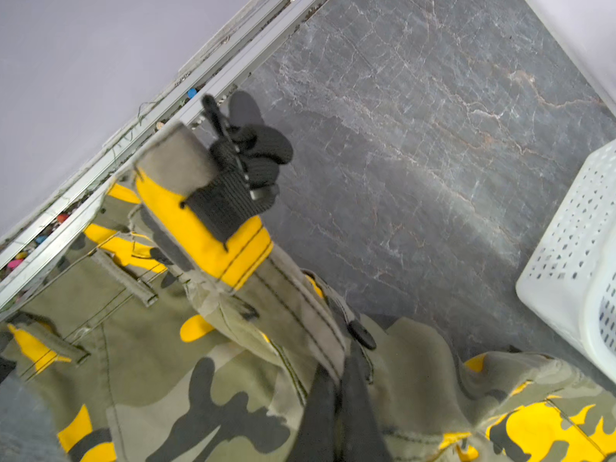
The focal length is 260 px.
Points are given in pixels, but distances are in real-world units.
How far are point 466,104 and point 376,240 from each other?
0.579 feet

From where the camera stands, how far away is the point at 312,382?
0.262ft

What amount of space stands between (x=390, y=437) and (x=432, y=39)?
0.36 meters

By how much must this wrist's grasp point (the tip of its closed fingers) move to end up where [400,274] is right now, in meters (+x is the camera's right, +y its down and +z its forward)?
(0.089, -0.007, 0.170)

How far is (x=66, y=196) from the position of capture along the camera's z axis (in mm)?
287

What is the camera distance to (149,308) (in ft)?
0.77

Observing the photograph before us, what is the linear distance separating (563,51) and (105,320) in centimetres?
55.1

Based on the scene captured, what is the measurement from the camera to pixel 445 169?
27.0 cm

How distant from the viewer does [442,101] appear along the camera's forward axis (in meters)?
0.27

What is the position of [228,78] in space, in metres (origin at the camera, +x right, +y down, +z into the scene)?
(-0.080, -0.145, 0.272)

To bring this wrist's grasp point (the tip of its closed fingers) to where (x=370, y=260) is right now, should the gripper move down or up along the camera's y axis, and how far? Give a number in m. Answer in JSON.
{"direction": "up", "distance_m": 0.022}

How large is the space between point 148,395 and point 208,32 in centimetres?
32.8

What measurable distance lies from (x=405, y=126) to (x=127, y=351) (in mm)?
323

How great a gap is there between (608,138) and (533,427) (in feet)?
1.10

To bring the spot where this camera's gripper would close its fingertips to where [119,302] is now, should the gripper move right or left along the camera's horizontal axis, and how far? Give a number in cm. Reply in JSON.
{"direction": "left", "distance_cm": 16.2}

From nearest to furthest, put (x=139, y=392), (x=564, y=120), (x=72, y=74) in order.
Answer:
(x=139, y=392) → (x=72, y=74) → (x=564, y=120)

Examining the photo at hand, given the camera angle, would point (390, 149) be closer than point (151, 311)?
No

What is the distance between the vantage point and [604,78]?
0.29 metres

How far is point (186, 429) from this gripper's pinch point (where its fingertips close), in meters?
0.20

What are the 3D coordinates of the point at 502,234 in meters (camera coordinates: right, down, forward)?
(0.220, 0.004, 0.274)

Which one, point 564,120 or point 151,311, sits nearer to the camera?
point 151,311

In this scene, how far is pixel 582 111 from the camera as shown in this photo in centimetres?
28.6

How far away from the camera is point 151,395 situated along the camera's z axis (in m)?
0.23

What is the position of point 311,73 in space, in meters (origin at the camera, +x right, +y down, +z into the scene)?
(0.005, -0.149, 0.261)

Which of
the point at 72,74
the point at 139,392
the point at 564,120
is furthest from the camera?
the point at 564,120

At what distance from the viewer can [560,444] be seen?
254 millimetres

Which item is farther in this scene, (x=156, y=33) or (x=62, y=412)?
(x=156, y=33)
